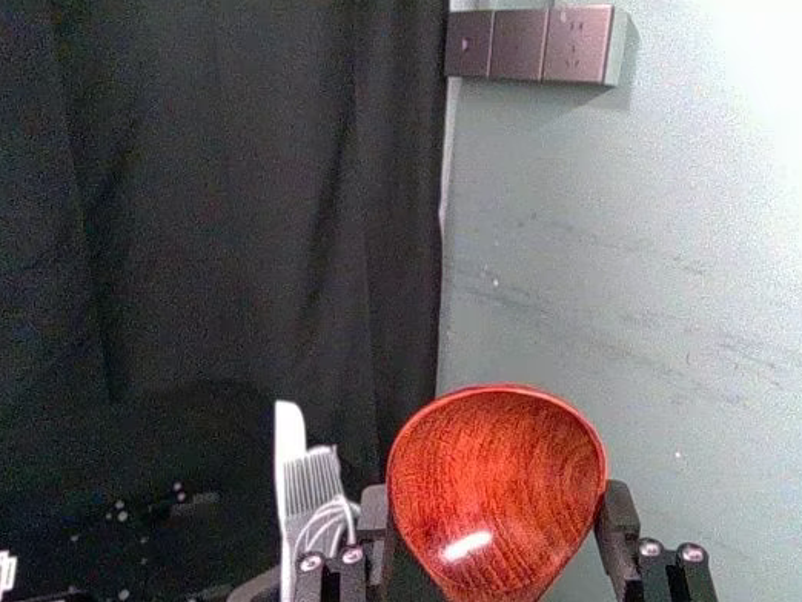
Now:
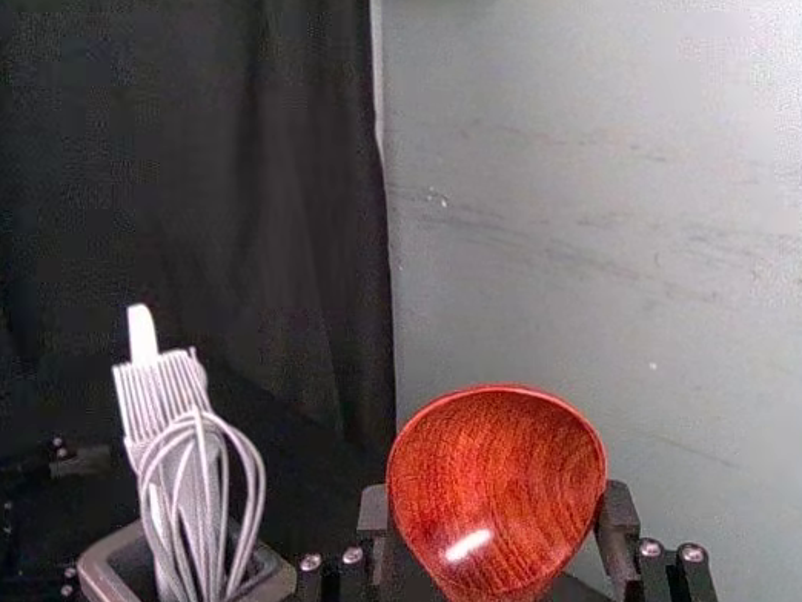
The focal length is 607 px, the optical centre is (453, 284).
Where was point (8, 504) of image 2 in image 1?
[144, 539]
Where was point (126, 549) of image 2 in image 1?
[264, 593]
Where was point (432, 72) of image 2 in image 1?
[497, 166]
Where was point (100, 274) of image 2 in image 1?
[187, 320]
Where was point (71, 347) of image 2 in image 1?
[153, 383]
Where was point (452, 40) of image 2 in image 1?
[518, 142]
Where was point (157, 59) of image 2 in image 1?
[260, 139]
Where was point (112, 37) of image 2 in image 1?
[226, 120]
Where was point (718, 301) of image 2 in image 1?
[742, 404]
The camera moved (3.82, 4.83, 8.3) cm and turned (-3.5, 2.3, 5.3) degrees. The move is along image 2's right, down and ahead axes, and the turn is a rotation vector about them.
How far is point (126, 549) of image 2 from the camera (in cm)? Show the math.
Same point in image 1: (264, 593)
Lens distortion: small
Without the rotation = (264, 593) rotated by (3.5, -2.3, -5.3) degrees = (270, 568)
Parallax in x = 270 - 126 = 144 px
Pixels from centre = 270 - 453 = -183 px
Depth = (focal length * move right - pixels from centre * move ahead) / parallax = (607 * 3.82 - (-183) * 8.3) / 144 = (2318.74 - (-1518.9)) / 144 = 3837.64 / 144 = 26.7 cm
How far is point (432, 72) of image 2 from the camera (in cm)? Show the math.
Same point in image 1: (497, 166)
Lens distortion: small
Without the rotation = (497, 166) rotated by (3.5, -2.3, -5.3) degrees = (460, 125)
Parallax in y = 125 - 72 = 53 px
Pixels from centre = 125 - 284 = -159 px
Depth = (focal length * move down - pixels from centre * move ahead) / parallax = (607 * 4.83 - (-159) * 8.3) / 53 = (2931.81 - (-1319.7)) / 53 = 4251.51 / 53 = 80.2 cm
